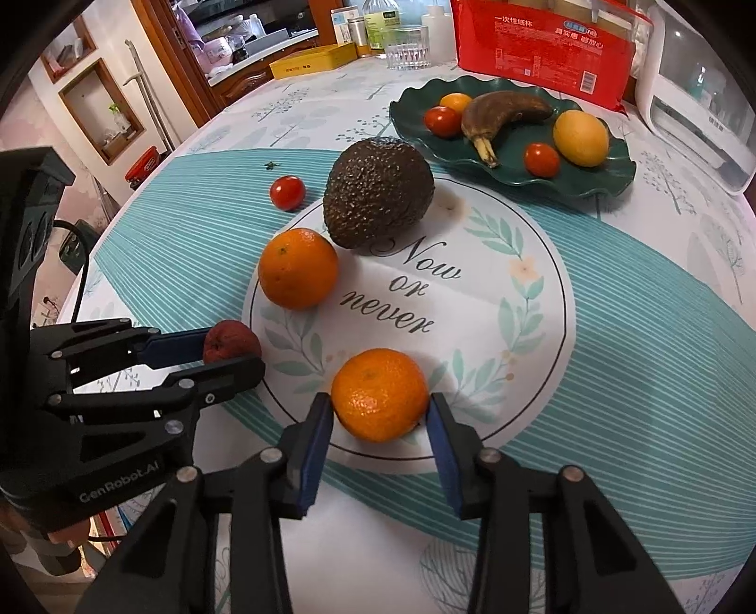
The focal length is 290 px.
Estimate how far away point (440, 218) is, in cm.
18.0
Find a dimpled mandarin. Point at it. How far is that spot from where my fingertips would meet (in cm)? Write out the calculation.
Where the fingertips would meet: pixel (381, 404), depth ≈ 12.9 cm
Dimpled mandarin: pixel (380, 394), depth ≈ 10.3 cm
Ahead = object depth − fingertip depth = 10.3 − 12.9 = -2.6 cm
Right of the fingertips ≈ -0.1 cm
Down from the fingertips ≈ -1.1 cm
Straight-line distance = √(ahead² + right² + down²) = √((-2.6)² + (-0.1)² + (-1.1)²) = 2.8 cm
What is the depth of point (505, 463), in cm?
7.1
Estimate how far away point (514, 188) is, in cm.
18.3
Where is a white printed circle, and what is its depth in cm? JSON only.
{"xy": [519, 330], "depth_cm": 13.9}
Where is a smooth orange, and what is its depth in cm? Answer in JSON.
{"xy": [297, 266], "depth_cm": 13.8}
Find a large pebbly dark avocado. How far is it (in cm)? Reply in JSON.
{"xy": [378, 193], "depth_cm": 13.6}
